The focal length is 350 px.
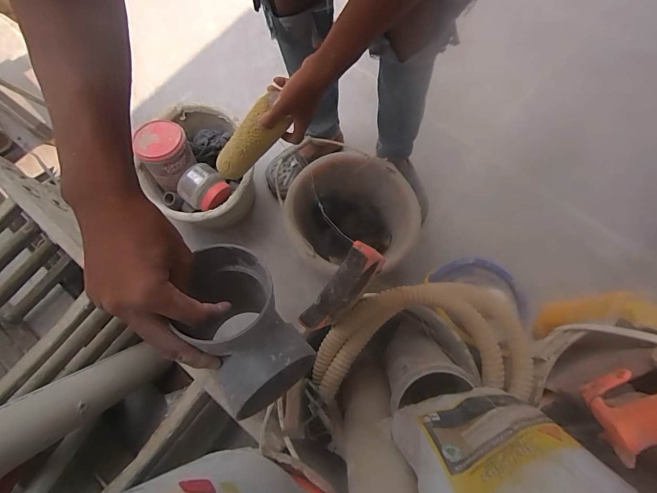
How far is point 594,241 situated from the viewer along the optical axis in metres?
0.936

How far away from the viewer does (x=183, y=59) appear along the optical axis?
1.104 m

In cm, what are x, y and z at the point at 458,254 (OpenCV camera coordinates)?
(35.6, 2.3, 96.7)

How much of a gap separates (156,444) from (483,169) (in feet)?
3.278

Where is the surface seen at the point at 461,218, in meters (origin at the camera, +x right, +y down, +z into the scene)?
(0.371, -0.079, 0.986)

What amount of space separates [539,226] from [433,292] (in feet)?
2.130

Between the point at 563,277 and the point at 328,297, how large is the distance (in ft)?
2.672

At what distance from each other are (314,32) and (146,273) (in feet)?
1.740

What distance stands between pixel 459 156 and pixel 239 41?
0.807m

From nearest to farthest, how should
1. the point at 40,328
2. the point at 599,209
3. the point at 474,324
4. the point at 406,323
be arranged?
the point at 474,324
the point at 406,323
the point at 40,328
the point at 599,209

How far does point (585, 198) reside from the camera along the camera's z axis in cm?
99.7

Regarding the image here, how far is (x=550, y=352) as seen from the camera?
51.9cm

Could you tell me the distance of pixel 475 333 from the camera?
1.618 feet

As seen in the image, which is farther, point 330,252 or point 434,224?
point 434,224

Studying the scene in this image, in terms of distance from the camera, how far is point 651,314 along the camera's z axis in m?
0.608

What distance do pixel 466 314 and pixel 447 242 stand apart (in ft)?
1.683

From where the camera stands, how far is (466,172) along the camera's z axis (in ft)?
3.300

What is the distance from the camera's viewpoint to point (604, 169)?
3.369 feet

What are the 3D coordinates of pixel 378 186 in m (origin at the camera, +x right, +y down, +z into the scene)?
(0.115, -0.137, 0.804)

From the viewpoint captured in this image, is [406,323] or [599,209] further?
[599,209]

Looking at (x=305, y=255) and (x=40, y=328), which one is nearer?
(x=305, y=255)

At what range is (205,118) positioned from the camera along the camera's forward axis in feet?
2.834

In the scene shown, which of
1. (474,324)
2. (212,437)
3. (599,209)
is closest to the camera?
(474,324)
